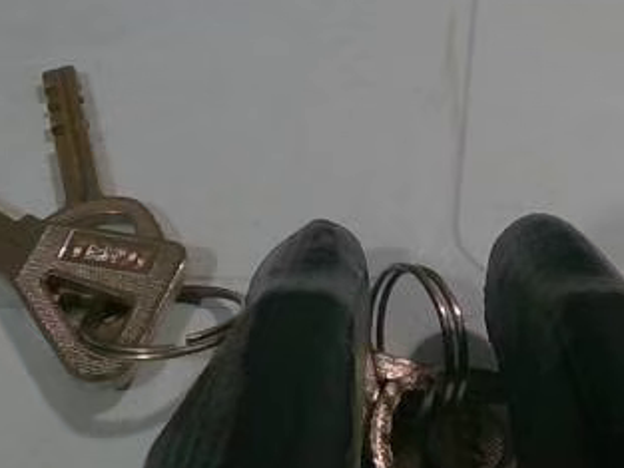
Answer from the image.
Depth of the point at column 559, row 273 from the viewer? (Unit: cm) Roughly is fine.
8
I need the actual distance from the point at column 515, row 130 to the point at column 34, row 435, not the on-screen one. (Unit: cm) Roughly is fine.
9
Quick check: how far is the point at column 168, row 315 from the point at column 543, row 38? (Unit: cm) Roughly is fine.
9
Measure the point at column 90, row 253 to the point at column 559, row 273, straight line. (Unit: cm) Roughly is fine.
6
What depth does the camera see the point at column 515, row 130 at? (Unit: cm) Roughly is fine.
13
Say whether the point at column 325, row 186 sits closer to the lens than the point at column 543, row 38 does. True or false?
true
